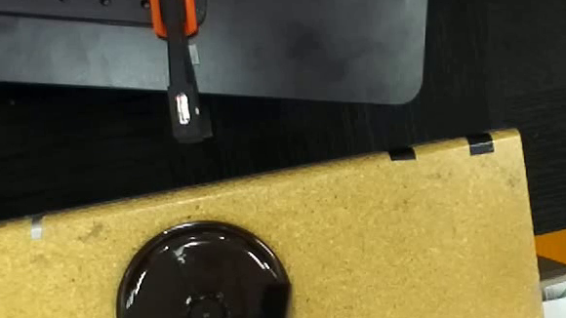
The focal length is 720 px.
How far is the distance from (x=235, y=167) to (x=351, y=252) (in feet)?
2.701

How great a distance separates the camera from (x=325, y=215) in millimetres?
519

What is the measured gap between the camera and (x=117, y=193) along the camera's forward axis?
1.313 metres

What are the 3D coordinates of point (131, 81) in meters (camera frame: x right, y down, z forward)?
(-0.105, -0.053, 0.524)

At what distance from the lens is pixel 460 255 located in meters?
0.531

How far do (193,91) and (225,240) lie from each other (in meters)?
0.105

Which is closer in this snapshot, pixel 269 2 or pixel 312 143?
pixel 269 2

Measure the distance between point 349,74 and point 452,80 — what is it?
2.879 ft

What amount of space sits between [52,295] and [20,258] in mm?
33

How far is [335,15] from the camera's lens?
541 mm

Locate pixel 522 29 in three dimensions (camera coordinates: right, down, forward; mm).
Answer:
(468, -253, 1386)

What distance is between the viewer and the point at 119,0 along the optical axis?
515 mm

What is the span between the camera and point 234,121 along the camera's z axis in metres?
1.330

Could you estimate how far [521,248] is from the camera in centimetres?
53.7

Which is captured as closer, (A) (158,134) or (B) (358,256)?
(B) (358,256)

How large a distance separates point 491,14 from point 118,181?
2.512ft

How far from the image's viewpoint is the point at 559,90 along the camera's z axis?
139.8cm

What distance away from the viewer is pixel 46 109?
129.8 cm

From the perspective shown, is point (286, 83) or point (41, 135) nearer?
point (286, 83)

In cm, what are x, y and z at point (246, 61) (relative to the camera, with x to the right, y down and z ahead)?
(-2.5, -7.0, 53.4)

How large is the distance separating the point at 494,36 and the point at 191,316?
1.055 metres
